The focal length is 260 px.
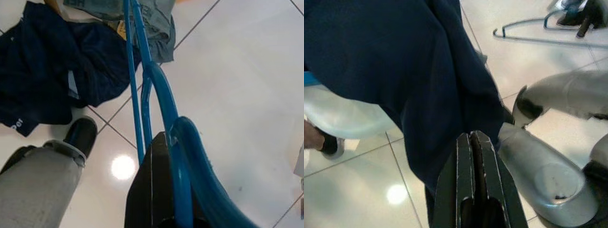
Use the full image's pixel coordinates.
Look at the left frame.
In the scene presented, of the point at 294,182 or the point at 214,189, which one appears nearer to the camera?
the point at 214,189

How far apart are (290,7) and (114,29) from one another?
483 millimetres

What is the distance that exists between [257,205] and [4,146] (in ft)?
2.342

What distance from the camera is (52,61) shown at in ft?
1.763

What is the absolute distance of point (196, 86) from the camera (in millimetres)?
672

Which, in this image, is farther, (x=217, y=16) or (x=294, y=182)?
(x=294, y=182)

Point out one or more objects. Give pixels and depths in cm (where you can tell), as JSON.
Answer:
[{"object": "dark garment", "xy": [41, 76], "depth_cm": 52.4}, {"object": "floor", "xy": [274, 71], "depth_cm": 70.7}, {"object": "blue hanger", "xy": [147, 92]}]

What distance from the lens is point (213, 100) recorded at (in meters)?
0.687

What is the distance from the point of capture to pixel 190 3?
0.634 metres

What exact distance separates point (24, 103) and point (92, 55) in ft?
0.593

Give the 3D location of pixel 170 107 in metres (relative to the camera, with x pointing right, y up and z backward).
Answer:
(0.006, 0.002, -0.079)

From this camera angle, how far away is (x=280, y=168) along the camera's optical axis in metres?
0.757

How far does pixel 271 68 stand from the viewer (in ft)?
2.308

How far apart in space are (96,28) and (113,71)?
108 millimetres

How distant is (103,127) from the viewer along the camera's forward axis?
65.1 centimetres

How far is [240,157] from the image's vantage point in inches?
28.74

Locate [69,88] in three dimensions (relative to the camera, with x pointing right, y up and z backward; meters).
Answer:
(-0.186, 0.058, -0.567)

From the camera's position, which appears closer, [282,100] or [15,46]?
[15,46]
